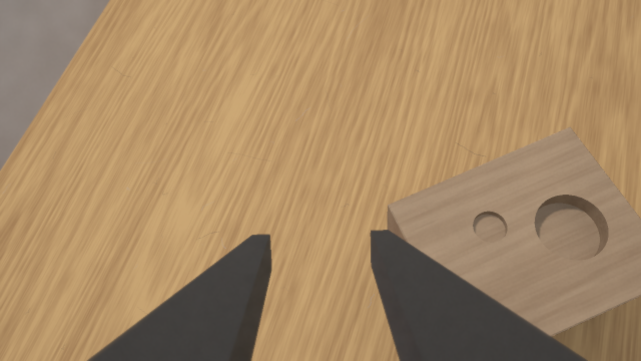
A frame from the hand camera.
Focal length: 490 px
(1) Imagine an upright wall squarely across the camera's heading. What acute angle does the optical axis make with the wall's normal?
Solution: 64°
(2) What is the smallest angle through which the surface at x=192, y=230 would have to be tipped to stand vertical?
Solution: 90°
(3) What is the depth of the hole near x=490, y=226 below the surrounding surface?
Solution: 0.003 metres
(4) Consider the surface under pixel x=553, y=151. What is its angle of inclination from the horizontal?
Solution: 0°
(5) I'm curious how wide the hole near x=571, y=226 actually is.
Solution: 0.026 metres
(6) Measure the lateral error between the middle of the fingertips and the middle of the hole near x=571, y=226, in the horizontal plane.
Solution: 0.091 metres
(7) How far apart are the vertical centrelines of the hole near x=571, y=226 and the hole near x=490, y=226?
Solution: 0.029 metres
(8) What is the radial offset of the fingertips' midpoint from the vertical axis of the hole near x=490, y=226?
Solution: 0.063 metres
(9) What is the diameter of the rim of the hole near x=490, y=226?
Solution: 0.013 metres
